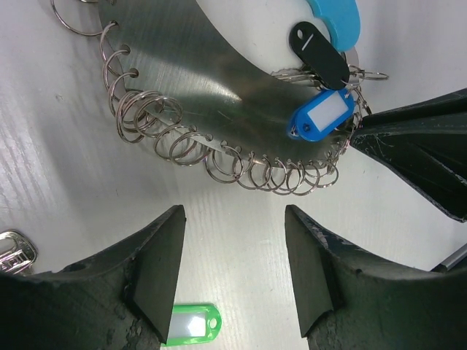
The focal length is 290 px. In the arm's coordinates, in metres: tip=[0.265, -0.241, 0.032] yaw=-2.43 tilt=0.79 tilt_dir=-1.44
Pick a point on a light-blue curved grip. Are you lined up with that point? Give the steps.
Light-blue curved grip: at (339, 14)
Where the gripper would land, going straight down: (214, 198)
Error right in the picture ≈ 0.085 m
Error up in the picture ≈ 0.108 m
Picture right, in the arm's axes = (cos(yaw), sin(yaw)) = (cos(-2.43), sin(-2.43)) = (-0.757, -0.653)
Picture up, in the arm's axes = (-sin(yaw), cos(yaw)) = (0.653, -0.757)
Move = error right × picture right + error up × picture up = 0.085 × (-0.757, -0.653) + 0.108 × (0.653, -0.757) = (0.006, -0.137) m
Goal = tip + move = (0.265, -0.241) + (0.006, -0.137) = (0.271, -0.378) m
Length of the move = √(0.006² + (-0.137)²) = 0.137 m
Lined up (within 0.02 m)? 0.137 ≥ 0.02, so no
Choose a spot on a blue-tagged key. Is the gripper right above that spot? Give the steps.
Blue-tagged key: at (317, 118)
Where the gripper would land, going straight down: (214, 198)
Error right in the picture ≈ 0.065 m
Error up in the picture ≈ 0.046 m
Picture right, in the arm's axes = (cos(yaw), sin(yaw)) = (cos(-2.43), sin(-2.43)) = (-0.757, -0.653)
Picture up, in the arm's axes = (-sin(yaw), cos(yaw)) = (0.653, -0.757)
Move = error right × picture right + error up × picture up = 0.065 × (-0.757, -0.653) + 0.046 × (0.653, -0.757) = (-0.019, -0.077) m
Goal = tip + move = (0.265, -0.241) + (-0.019, -0.077) = (0.246, -0.318) m
Length of the move = √((-0.019)² + (-0.077)²) = 0.079 m
Lined up (within 0.02 m)? 0.079 ≥ 0.02, so no
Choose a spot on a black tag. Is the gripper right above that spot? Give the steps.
Black tag: at (317, 52)
Where the gripper would land, going straight down: (214, 198)
Error right in the picture ≈ 0.067 m
Error up in the picture ≈ 0.085 m
Picture right, in the arm's axes = (cos(yaw), sin(yaw)) = (cos(-2.43), sin(-2.43)) = (-0.757, -0.653)
Picture up, in the arm's axes = (-sin(yaw), cos(yaw)) = (0.653, -0.757)
Move = error right × picture right + error up × picture up = 0.067 × (-0.757, -0.653) + 0.085 × (0.653, -0.757) = (0.005, -0.108) m
Goal = tip + move = (0.265, -0.241) + (0.005, -0.108) = (0.270, -0.349) m
Length of the move = √(0.005² + (-0.108)²) = 0.108 m
Lined up (within 0.02 m)? 0.108 ≥ 0.02, so no
